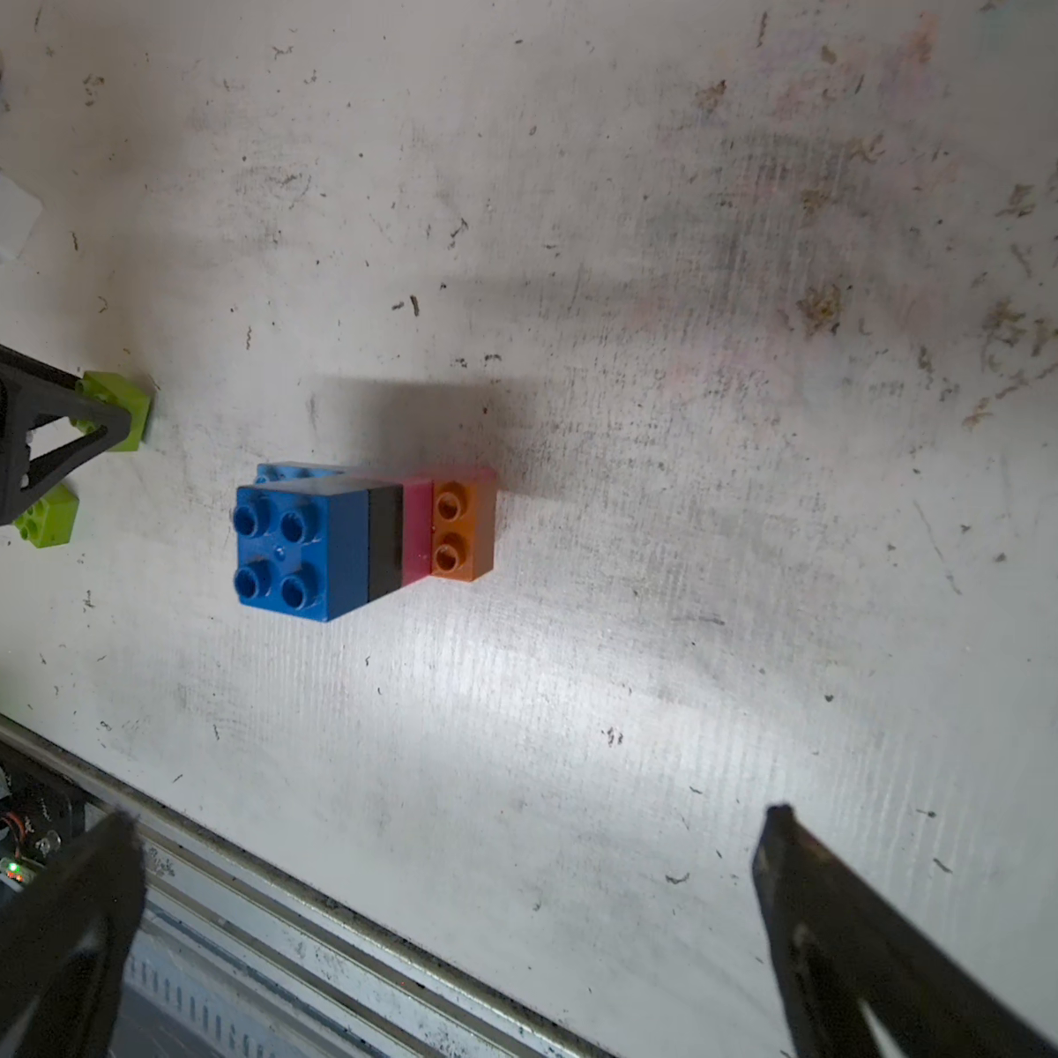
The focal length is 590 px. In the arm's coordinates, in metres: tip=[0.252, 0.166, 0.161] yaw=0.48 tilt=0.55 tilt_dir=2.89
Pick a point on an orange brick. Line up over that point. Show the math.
Orange brick: pixel (466, 487)
Where the gripper would land: (615, 613)
Error right in the image ≈ -0.041 m
Error up in the image ≈ 0.049 m
Image right, in the arm's axes = (cos(yaw), sin(yaw)) = (cos(0.48), sin(0.48)) = (0.887, 0.462)
Image up, in the arm's axes = (-sin(yaw), cos(yaw)) = (-0.462, 0.887)
Move = error right × image right + error up × image up = -0.041 × (0.887, 0.462) + 0.049 × (-0.462, 0.887) = (-0.059, 0.025) m
Goal = tip + move = (0.252, 0.166) + (-0.059, 0.025) = (0.193, 0.191) m
Distance to move = √((-0.059)² + 0.025²) = 0.064 m
Lined up to begin with (within 0.02 m)? 0.064 ≥ 0.02, so no
